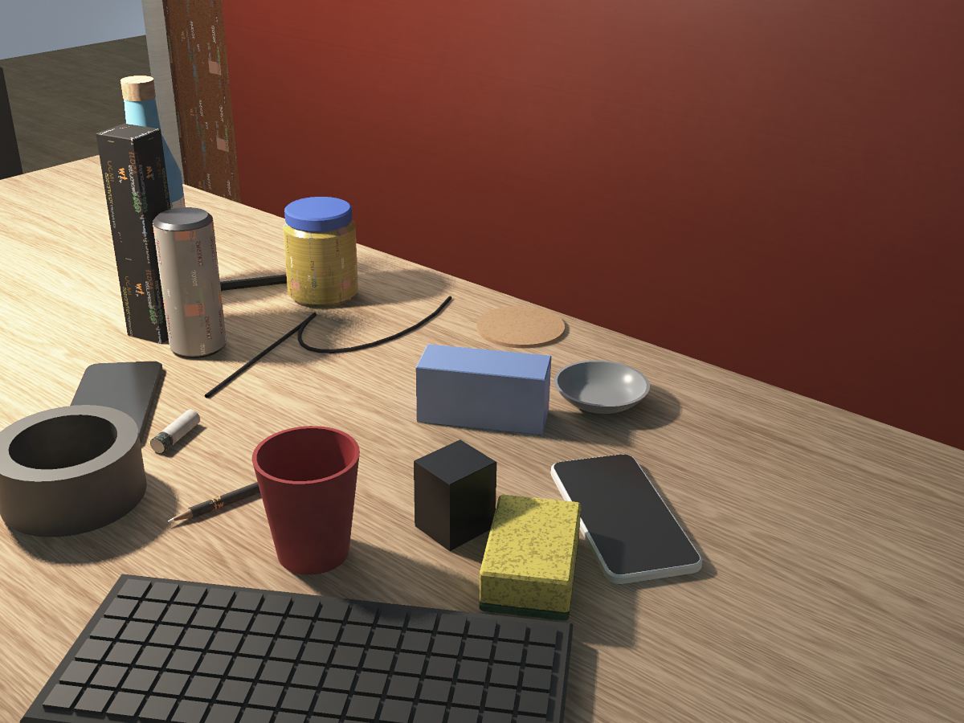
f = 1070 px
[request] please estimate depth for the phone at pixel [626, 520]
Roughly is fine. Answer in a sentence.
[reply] The phone at pixel [626, 520] sits about 78 cm away.
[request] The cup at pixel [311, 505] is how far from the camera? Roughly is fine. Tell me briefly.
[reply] About 70 cm.
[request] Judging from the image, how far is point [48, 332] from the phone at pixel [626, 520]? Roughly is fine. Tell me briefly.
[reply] Roughly 62 cm in a straight line.
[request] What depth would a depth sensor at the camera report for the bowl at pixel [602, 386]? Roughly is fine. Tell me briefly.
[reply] Around 97 cm.
